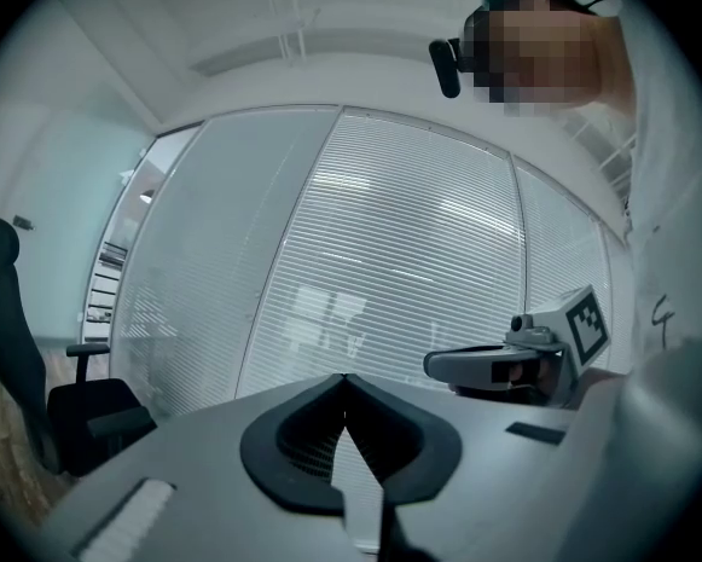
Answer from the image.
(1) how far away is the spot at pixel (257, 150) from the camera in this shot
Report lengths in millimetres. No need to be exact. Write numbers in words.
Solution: Eight hundred sixty-one millimetres
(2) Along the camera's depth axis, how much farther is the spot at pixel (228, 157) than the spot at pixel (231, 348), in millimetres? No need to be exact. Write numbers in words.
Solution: Two hundred twenty-eight millimetres
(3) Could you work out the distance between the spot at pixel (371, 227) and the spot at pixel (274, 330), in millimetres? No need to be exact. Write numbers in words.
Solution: Five hundred sixty-three millimetres
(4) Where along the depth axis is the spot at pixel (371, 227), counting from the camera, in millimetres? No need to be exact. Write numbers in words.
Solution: Seven hundred thirty-five millimetres
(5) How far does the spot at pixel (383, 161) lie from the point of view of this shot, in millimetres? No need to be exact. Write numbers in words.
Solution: Eight hundred fifteen millimetres
